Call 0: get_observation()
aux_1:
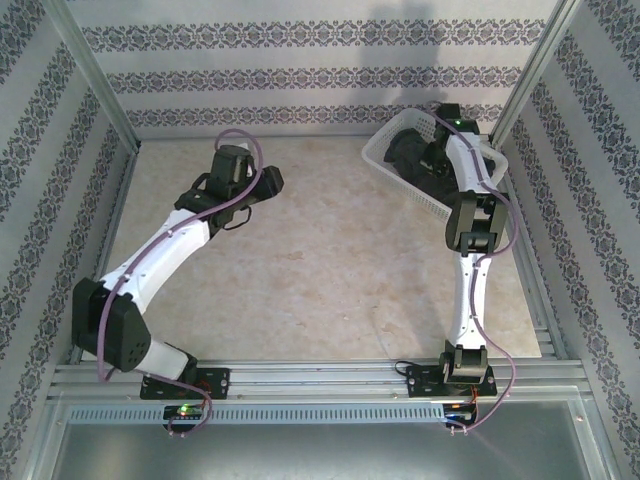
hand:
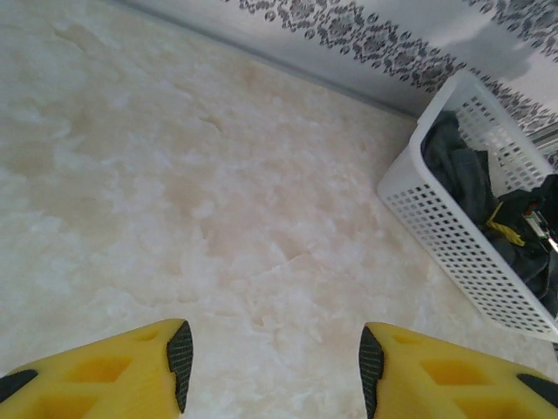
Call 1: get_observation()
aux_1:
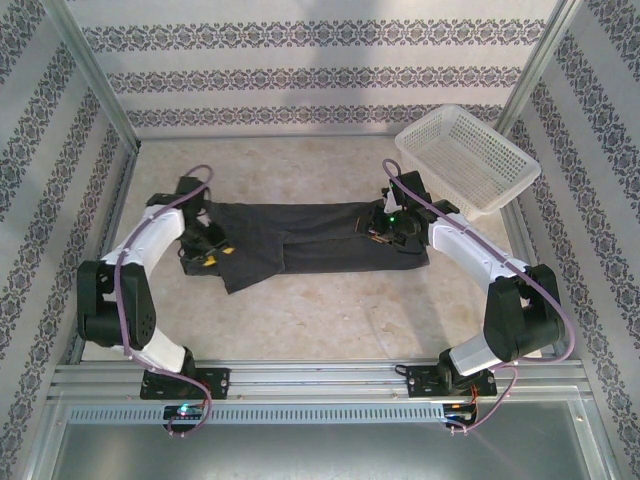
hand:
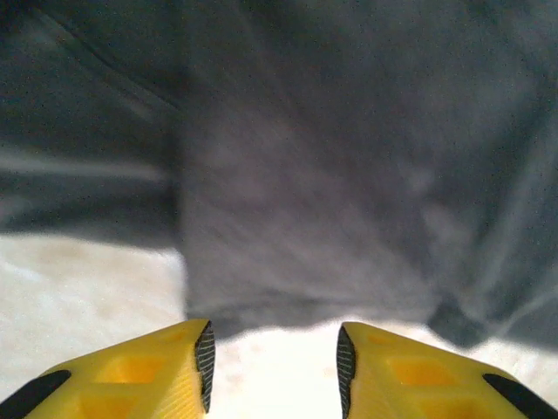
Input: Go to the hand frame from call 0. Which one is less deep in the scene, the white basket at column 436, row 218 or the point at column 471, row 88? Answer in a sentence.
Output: The white basket at column 436, row 218 is closer to the camera.
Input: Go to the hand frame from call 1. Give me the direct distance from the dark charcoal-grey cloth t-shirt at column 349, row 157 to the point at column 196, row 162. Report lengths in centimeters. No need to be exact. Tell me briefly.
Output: Roughly 7 centimeters.
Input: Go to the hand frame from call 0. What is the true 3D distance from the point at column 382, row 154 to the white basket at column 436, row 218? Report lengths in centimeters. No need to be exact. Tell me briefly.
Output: Around 14 centimeters.
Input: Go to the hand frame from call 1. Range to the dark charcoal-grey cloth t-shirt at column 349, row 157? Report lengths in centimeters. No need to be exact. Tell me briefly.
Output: 16 centimeters.
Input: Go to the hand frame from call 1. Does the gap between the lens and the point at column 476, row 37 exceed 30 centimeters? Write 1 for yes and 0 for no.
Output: 0
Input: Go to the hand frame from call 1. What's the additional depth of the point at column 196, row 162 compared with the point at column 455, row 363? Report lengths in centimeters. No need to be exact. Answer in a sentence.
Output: The point at column 196, row 162 is 8 centimeters farther back.
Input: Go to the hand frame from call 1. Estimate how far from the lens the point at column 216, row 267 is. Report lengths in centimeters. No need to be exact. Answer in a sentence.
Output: I'd estimate 17 centimeters.
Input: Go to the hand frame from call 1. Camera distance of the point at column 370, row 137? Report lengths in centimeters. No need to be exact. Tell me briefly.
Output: 16 centimeters or so.
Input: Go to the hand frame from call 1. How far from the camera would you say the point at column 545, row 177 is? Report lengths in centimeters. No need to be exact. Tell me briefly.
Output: Approximately 19 centimeters.
